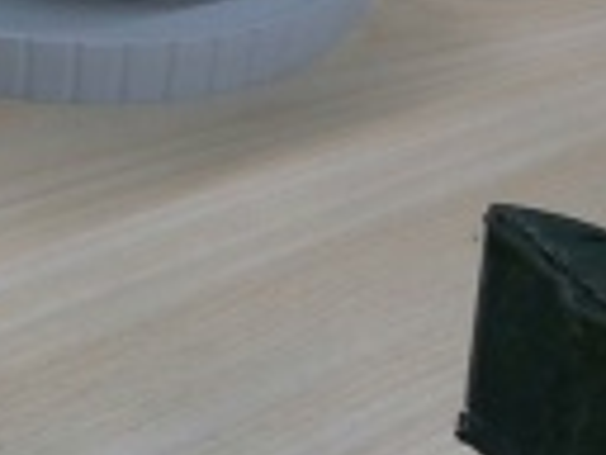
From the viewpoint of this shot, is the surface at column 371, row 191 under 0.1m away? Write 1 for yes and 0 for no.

0

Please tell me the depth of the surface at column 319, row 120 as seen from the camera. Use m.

0.227

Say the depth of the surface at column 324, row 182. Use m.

0.211

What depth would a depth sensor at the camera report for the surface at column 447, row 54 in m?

0.259

